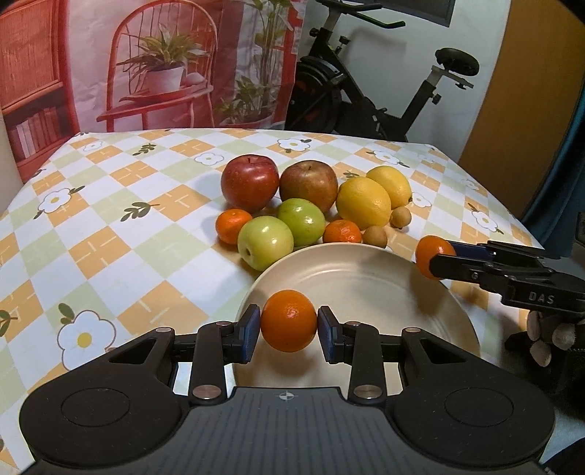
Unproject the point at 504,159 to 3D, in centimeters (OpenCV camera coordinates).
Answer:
(72.6, -29.5, 66.3)

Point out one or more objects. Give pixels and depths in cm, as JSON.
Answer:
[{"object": "exercise bike", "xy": [350, 87], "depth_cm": 115.9}, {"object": "orange mandarin", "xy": [289, 320], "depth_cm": 13.9}, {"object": "cream plate", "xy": [365, 278], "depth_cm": 24.5}]

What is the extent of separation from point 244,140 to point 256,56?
79.4cm

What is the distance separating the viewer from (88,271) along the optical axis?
0.689 ft

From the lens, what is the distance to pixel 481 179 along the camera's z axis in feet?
2.484

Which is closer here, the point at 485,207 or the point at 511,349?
the point at 511,349

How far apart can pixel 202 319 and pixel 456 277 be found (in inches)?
7.98

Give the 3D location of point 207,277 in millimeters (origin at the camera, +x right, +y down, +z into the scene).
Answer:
(-70, 27, 231)

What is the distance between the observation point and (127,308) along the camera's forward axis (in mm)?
194

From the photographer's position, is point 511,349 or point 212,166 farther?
point 212,166

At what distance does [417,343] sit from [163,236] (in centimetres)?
24.7

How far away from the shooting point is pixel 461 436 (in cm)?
3.8

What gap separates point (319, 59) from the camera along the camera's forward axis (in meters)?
1.147

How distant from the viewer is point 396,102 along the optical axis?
4.163 feet

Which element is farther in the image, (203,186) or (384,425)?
(203,186)

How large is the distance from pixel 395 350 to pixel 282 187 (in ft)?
0.719

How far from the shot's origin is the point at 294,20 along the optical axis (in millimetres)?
940

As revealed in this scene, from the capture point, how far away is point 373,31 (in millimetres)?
1109
